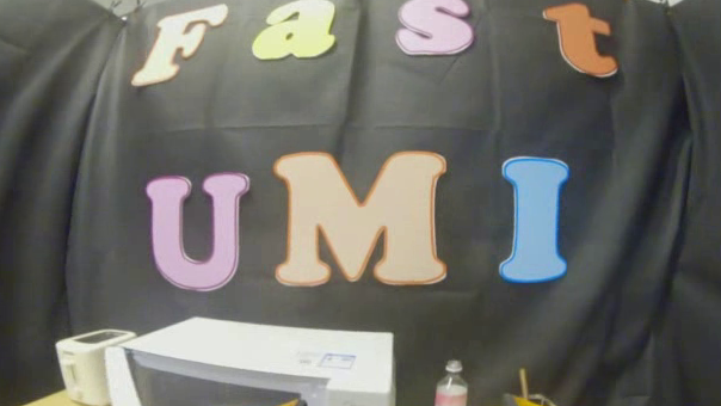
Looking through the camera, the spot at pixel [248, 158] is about 0.85 m away.
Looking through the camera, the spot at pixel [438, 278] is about 0.75 m away.
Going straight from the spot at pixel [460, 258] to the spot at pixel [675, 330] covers 0.60 m.
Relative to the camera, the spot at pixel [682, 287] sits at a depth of 0.66 m.
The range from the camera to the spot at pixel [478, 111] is 0.81 m.
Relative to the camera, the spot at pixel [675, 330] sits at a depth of 0.65 m.
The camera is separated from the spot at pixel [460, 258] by 0.77 m.
